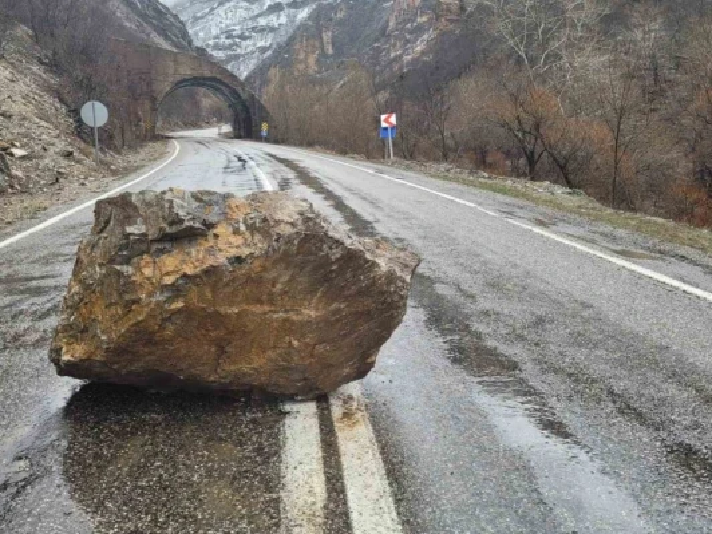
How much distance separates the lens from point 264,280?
2.75 m

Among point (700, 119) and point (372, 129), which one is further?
point (372, 129)

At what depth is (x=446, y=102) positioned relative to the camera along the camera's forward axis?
33281mm

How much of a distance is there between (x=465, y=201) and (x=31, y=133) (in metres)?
14.2

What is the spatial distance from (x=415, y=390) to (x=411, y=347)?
0.61 m

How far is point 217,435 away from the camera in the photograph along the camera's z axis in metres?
2.53

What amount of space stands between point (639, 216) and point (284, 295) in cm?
937

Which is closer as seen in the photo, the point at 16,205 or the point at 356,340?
the point at 356,340

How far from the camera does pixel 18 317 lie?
415 cm

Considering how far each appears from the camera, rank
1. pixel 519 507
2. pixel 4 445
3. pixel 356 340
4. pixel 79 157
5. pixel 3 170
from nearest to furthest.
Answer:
pixel 519 507 < pixel 4 445 < pixel 356 340 < pixel 3 170 < pixel 79 157

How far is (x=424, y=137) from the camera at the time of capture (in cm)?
3397

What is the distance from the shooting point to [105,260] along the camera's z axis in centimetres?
282

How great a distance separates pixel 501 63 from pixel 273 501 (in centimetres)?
4039

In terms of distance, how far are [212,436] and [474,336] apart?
1829mm

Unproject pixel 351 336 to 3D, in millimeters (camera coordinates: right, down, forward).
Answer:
(-22, 337, 2953)

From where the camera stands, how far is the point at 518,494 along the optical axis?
7.02 ft

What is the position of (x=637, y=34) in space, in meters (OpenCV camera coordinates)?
(15.81, -13.06, 34.19)

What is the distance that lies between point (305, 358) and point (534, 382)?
117 cm

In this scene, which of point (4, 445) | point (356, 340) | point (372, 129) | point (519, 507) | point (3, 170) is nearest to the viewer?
point (519, 507)

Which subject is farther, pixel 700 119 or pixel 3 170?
pixel 700 119

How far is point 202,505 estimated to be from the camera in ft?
6.81

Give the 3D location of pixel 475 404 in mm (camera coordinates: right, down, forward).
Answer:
(554, 638, 2818)

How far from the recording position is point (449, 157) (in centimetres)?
3094
